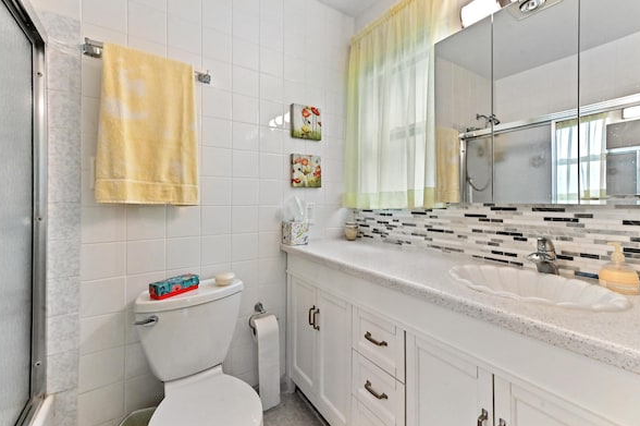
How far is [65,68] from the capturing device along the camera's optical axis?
1147mm

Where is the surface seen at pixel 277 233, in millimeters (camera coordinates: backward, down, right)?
(-1686, 124, -261)

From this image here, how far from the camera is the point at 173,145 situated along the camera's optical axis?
1294 millimetres

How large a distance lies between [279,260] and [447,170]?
42.1 inches

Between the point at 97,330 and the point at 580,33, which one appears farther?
the point at 97,330

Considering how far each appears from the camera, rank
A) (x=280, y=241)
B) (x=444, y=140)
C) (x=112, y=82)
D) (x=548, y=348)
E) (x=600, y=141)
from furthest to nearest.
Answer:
(x=280, y=241) > (x=444, y=140) > (x=112, y=82) > (x=600, y=141) > (x=548, y=348)

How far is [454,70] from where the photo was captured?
134 centimetres

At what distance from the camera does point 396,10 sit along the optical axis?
157 cm

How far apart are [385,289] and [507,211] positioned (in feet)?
2.12

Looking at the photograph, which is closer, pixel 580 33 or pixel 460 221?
pixel 580 33

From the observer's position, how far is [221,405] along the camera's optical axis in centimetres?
105

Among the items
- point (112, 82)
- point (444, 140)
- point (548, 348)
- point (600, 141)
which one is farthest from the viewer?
point (444, 140)

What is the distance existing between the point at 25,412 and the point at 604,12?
97.0 inches

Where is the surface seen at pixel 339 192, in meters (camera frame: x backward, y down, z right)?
(-1.96, -0.15, 0.14)

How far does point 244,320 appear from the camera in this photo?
159cm

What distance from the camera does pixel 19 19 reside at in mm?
945

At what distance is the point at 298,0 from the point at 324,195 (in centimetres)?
126

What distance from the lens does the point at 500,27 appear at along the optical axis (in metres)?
1.18

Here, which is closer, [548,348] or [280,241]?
[548,348]

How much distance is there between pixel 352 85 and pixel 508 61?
0.97 metres

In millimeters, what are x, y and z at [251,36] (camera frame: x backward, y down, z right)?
(-1581, -1025, -395)

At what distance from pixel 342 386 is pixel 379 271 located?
603mm

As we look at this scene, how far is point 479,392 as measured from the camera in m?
0.77
